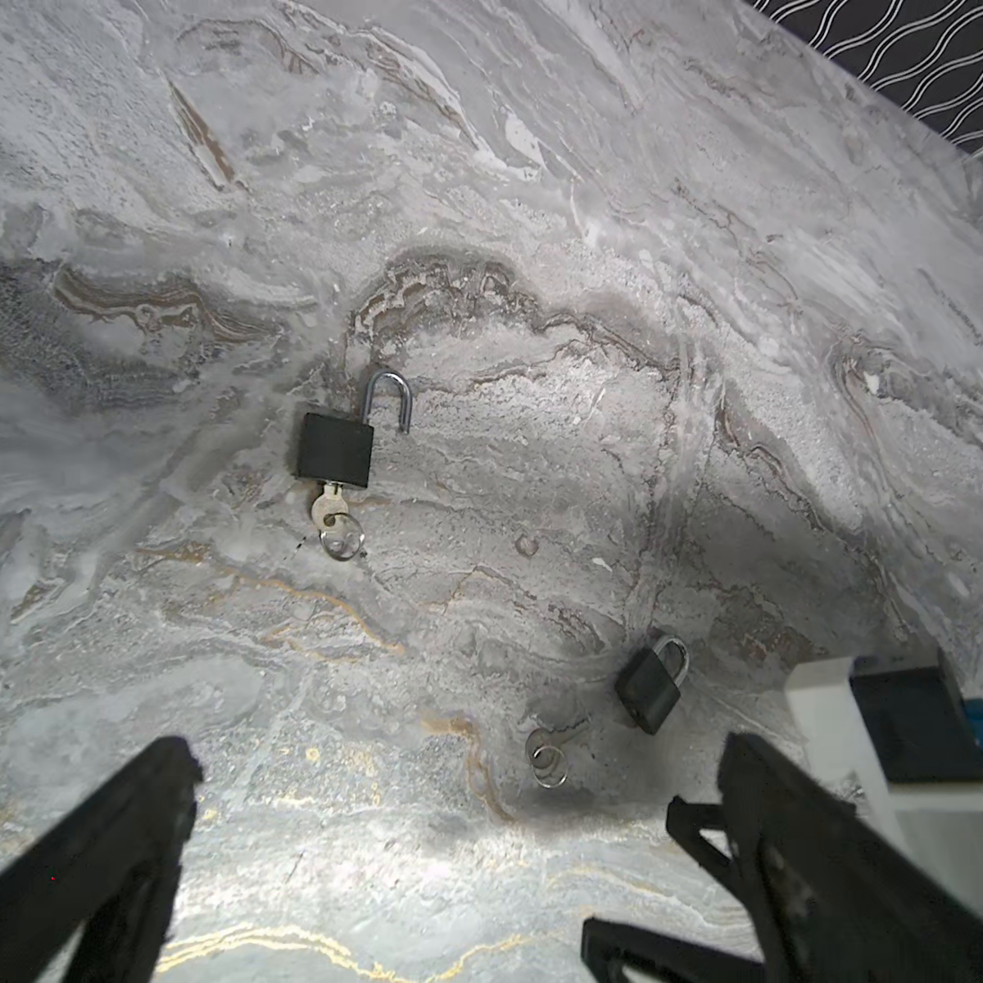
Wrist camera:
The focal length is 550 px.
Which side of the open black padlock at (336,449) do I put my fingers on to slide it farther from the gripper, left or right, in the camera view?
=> Right.
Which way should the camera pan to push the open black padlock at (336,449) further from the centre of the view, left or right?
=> Right.
